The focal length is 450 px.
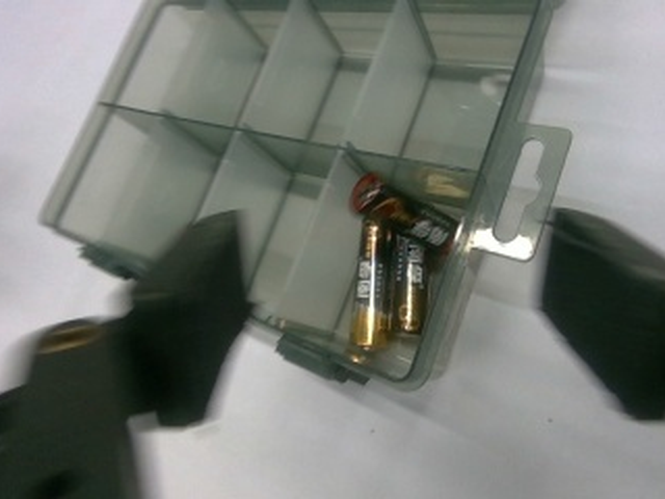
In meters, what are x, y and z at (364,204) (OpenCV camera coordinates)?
(0.012, -0.016, 0.162)

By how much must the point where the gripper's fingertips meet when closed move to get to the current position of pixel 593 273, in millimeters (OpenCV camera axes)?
(29, -2, -37)

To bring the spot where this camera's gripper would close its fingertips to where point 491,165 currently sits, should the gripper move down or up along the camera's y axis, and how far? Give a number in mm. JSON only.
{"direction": "up", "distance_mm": 31}

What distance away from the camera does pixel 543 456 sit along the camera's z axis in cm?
13.7

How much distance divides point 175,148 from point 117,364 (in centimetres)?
16.3

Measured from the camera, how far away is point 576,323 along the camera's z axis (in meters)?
0.081

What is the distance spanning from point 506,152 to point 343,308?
0.086 metres

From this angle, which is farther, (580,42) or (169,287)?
(580,42)

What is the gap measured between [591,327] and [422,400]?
9.2 centimetres

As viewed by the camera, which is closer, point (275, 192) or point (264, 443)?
point (264, 443)

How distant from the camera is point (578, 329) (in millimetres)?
80

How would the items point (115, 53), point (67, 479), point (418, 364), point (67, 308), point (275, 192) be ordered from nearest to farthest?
point (67, 479), point (418, 364), point (275, 192), point (67, 308), point (115, 53)

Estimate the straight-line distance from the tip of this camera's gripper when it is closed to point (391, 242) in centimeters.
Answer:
5.5

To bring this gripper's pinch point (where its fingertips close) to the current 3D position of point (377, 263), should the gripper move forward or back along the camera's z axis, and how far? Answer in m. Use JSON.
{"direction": "forward", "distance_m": 0.051}

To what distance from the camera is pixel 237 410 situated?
0.628 feet

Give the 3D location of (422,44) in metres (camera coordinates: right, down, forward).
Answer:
(0.037, -0.083, 0.180)

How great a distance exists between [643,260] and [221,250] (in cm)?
7.2

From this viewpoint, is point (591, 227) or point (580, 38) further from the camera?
point (580, 38)

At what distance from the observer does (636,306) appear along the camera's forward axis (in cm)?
6.5

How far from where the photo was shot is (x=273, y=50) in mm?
181

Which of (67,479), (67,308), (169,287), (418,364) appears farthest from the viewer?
(67,308)

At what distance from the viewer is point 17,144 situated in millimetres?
336

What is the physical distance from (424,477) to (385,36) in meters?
0.153

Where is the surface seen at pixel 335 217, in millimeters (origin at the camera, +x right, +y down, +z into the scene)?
(1, -11, 160)

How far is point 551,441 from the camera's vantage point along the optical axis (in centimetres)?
13.7

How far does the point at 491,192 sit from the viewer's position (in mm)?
130

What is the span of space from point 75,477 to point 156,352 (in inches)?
0.97
